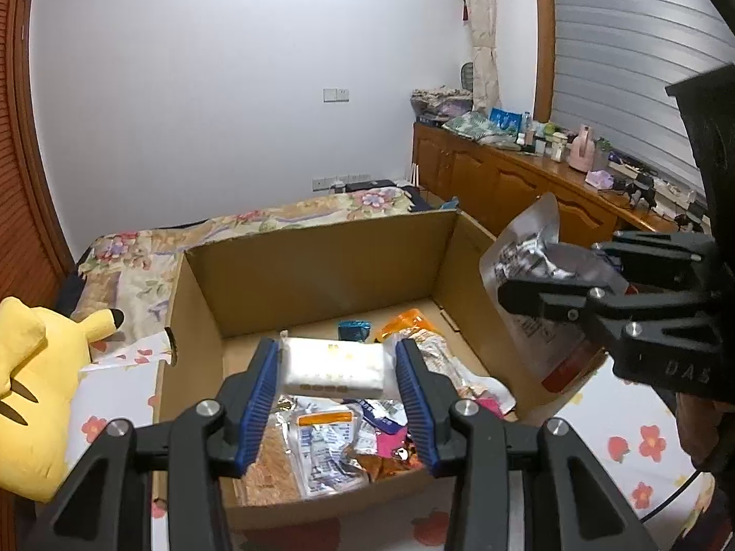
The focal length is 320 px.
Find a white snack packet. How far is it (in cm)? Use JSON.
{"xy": [334, 371], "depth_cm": 11.2}
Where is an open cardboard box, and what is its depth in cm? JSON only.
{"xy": [321, 254], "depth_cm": 32.8}
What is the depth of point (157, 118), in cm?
148.7
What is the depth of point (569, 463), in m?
0.05
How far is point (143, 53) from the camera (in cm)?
122.8
